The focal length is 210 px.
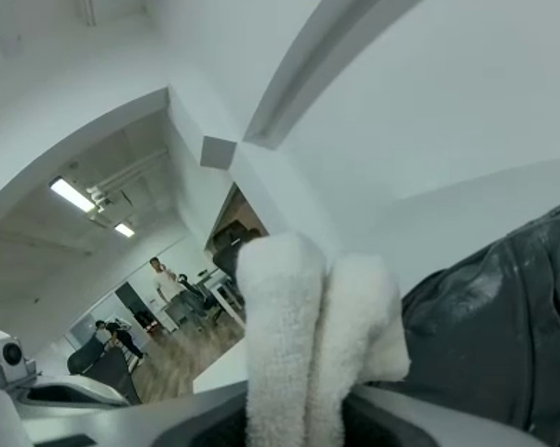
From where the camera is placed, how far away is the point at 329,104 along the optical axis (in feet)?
3.01

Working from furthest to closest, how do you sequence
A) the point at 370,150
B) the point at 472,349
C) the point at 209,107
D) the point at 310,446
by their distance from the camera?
the point at 209,107
the point at 370,150
the point at 472,349
the point at 310,446

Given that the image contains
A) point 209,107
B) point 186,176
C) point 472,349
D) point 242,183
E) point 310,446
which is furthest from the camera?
point 186,176

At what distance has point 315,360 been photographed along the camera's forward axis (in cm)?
7.2

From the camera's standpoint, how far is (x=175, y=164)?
3309mm

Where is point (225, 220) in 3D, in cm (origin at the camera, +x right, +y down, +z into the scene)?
(-80.0, -5.4, 315.5)

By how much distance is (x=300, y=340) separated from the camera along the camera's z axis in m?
0.07

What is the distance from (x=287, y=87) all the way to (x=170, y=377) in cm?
364.7

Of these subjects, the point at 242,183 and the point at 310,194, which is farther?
the point at 242,183

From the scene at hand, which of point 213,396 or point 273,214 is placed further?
point 273,214

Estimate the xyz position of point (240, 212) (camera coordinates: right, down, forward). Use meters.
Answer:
(-0.498, -0.151, 2.770)

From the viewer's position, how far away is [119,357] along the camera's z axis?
964 millimetres

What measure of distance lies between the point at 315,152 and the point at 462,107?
72.1 cm

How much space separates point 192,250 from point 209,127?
4398 mm

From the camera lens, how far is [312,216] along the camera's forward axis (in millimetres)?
1399

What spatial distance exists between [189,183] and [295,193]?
232.9cm

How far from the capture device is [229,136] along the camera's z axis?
1329mm

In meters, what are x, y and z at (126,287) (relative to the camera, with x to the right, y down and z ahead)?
(-3.814, 1.388, 4.597)

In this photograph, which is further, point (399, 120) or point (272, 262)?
point (399, 120)

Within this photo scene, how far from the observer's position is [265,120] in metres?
1.25

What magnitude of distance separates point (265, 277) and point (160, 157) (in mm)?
3764

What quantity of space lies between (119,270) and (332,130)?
18.632 ft

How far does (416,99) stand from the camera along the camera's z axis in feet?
2.03
